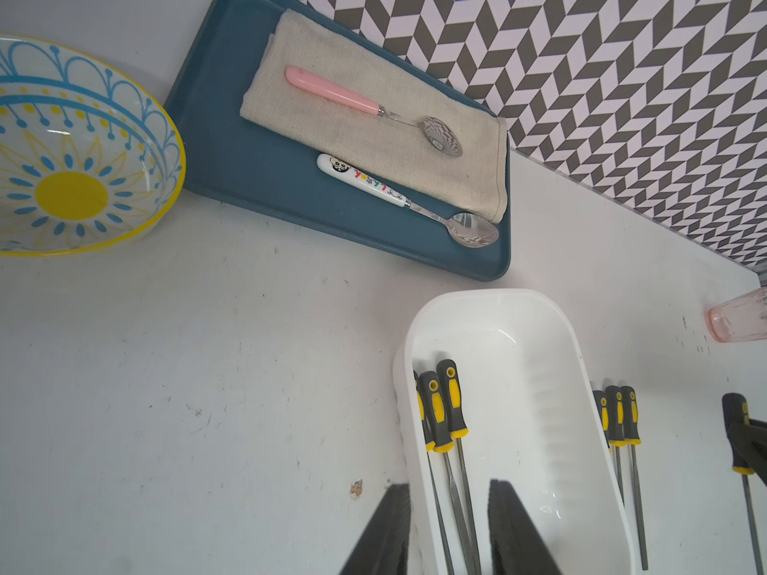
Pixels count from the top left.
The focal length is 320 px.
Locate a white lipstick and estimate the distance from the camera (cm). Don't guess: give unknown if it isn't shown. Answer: unknown
